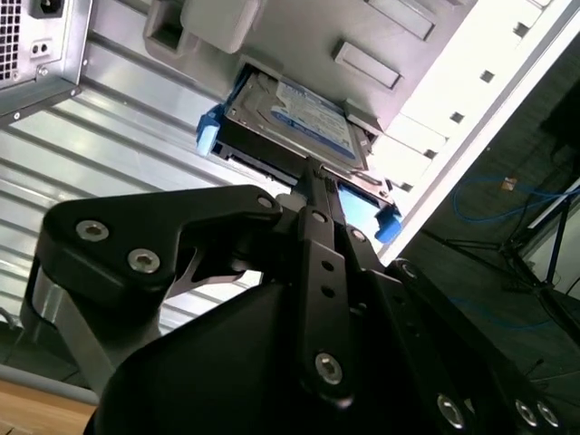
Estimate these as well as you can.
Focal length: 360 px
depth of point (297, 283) around 87 millimetres
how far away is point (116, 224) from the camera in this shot around 79 millimetres
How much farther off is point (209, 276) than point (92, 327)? around 37 millimetres
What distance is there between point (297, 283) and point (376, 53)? around 259 millimetres
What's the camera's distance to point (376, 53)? around 289 millimetres
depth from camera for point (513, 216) around 1305 millimetres
